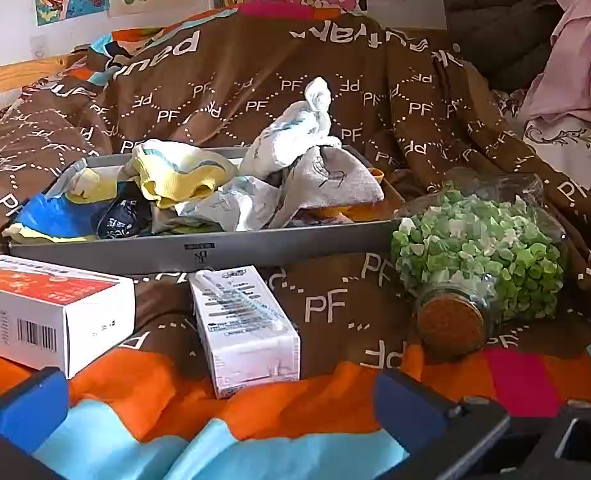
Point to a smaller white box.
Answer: <244, 324>
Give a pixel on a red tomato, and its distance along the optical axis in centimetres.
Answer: I don't see any red tomato in this image.
